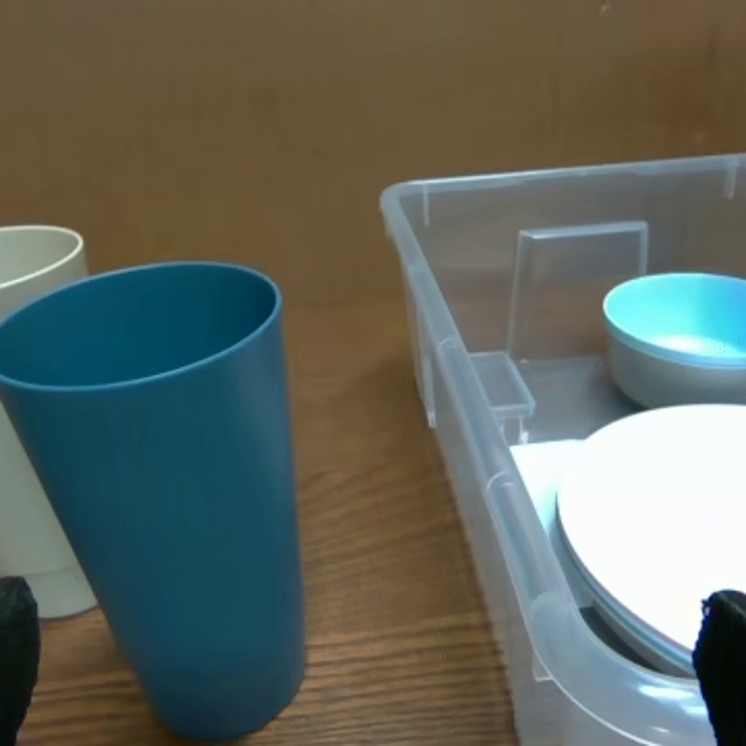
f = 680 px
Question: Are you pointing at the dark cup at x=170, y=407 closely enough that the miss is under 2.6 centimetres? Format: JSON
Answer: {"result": false}

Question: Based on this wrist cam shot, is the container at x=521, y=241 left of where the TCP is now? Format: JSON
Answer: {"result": false}

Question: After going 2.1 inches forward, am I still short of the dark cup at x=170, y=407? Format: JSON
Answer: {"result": true}

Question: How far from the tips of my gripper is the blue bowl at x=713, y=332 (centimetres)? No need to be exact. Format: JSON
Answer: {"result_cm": 41}

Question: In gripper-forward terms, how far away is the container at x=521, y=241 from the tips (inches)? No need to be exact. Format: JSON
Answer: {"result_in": 15}

